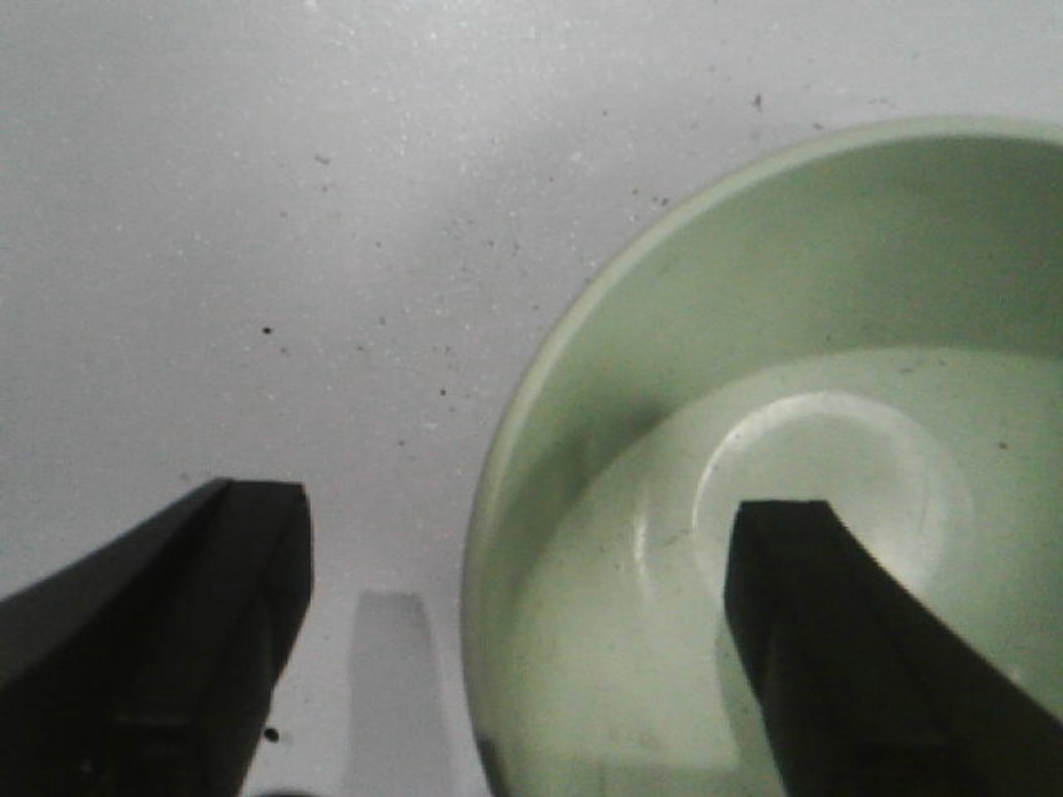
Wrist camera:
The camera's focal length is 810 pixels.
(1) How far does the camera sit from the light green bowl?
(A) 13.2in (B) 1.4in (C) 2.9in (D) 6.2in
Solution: D
